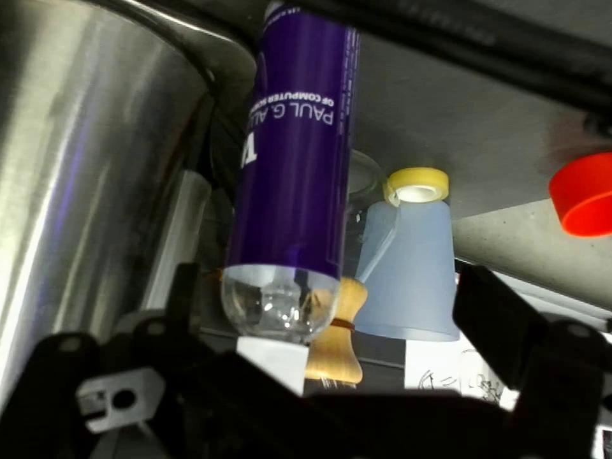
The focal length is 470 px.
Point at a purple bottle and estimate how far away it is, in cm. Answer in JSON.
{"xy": [293, 146], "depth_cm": 18.2}
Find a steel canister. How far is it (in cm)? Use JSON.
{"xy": [25, 210], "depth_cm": 20.3}
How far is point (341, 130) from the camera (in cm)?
19.1
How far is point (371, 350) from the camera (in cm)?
45.6
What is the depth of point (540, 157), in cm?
32.1
